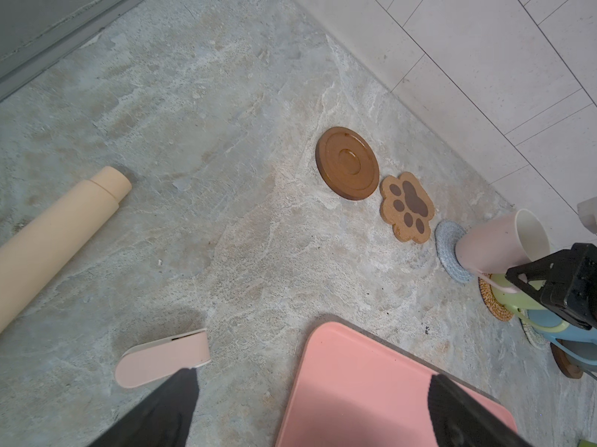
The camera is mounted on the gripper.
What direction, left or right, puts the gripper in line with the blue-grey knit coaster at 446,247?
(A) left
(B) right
(B) right
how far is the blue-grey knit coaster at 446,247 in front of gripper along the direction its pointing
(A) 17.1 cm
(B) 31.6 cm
(B) 31.6 cm
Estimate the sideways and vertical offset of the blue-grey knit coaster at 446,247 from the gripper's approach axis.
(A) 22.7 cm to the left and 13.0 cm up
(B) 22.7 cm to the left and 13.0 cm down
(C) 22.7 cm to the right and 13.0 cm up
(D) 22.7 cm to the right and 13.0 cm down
(D) 22.7 cm to the right and 13.0 cm down
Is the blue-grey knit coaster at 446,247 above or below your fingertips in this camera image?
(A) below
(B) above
(B) above
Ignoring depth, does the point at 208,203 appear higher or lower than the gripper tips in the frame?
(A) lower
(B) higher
(B) higher
